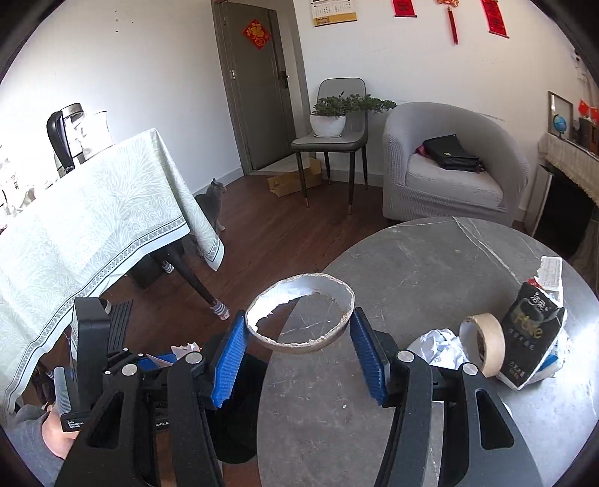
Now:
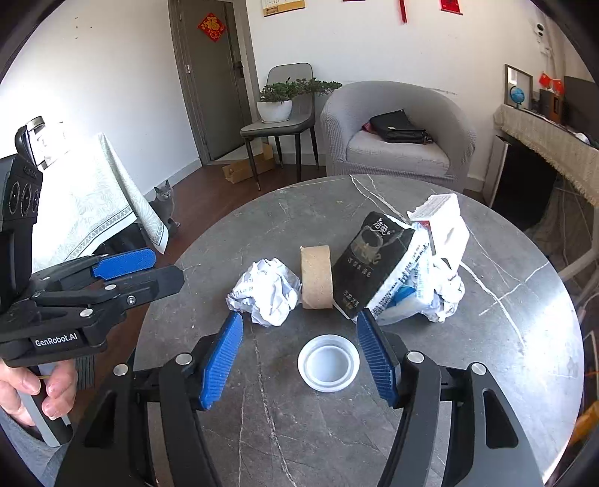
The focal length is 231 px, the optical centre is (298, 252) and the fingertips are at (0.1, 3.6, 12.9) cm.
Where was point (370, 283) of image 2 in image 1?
[533, 355]
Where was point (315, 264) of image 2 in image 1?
[493, 339]
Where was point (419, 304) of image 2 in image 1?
[557, 368]
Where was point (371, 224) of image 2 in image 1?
[529, 297]
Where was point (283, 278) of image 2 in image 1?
[462, 352]
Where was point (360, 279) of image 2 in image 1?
[523, 351]
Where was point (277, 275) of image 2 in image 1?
[457, 350]
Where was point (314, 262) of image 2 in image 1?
[490, 335]
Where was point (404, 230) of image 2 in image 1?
[559, 309]
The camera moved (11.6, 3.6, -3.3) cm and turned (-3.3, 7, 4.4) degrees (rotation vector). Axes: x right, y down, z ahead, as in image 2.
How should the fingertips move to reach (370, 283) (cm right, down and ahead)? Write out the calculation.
Same point in image 1: (533, 355)
Lens distortion: too large to triangulate
Depth by eye ≈ 14.0 cm
Right of the camera ≈ 4.5 cm
Down from the camera ≈ 2.0 cm
From the fingertips = (right, down, depth) - fingertips = (4.5, 2.0, 14.0) - (0.1, 3.6, 12.9) = (4.4, -1.6, 1.1) cm
Would the fingertips close on that exact spot? maybe
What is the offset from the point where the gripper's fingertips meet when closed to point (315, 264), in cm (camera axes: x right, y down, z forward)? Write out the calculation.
Same point in image 1: (493, 339)
Lens distortion: too large to triangulate
Depth by eye ≈ 16.2 cm
Right of the camera = (x - centre x) * depth / focal length = (315 - 298) * 16.2 / 231 = 1.2 cm
Down from the camera = (y - centre y) * depth / focal length = (264 - 252) * 16.2 / 231 = 0.8 cm
From the fingertips = (right, down, depth) - fingertips = (1.2, 0.8, 16.2) - (0.1, 3.6, 12.9) = (1.1, -2.8, 3.3) cm
Would the fingertips close on that exact spot? no
